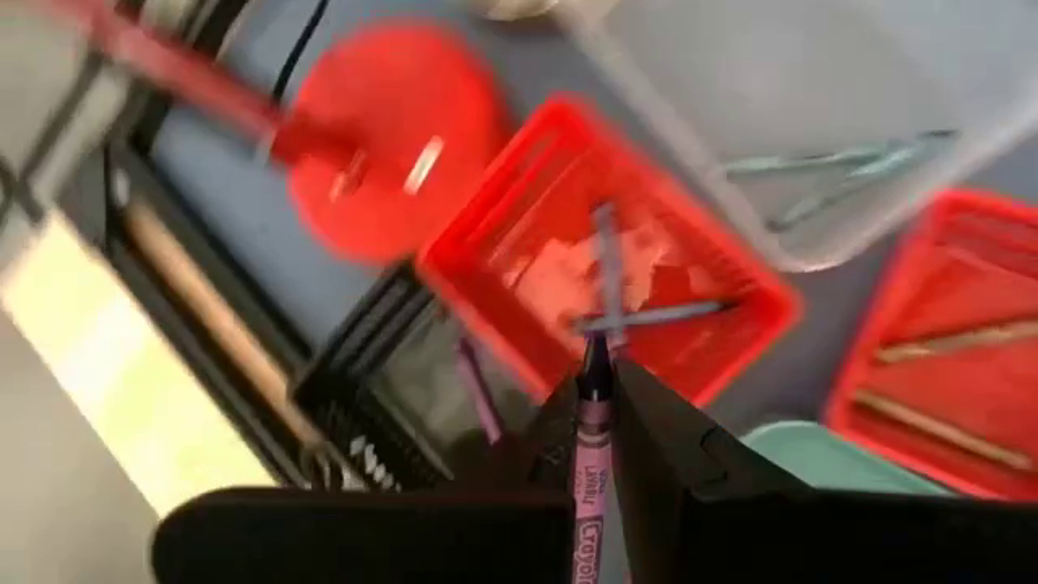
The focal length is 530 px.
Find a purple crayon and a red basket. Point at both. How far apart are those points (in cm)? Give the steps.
Purple crayon: at (592, 461), depth ≈ 9.4 cm
Red basket: at (510, 266), depth ≈ 31.7 cm
Difference in the image plane ≈ 5.2 cm
Depth difference = 31.7 - 9.4 = 22.3 cm
Straight-line distance = √(difference in the image plane² + depth difference²) = √(5.2² + 22.3²) = 22.9 cm
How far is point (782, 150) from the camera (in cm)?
28.0
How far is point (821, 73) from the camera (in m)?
0.275
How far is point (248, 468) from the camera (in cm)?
34.3
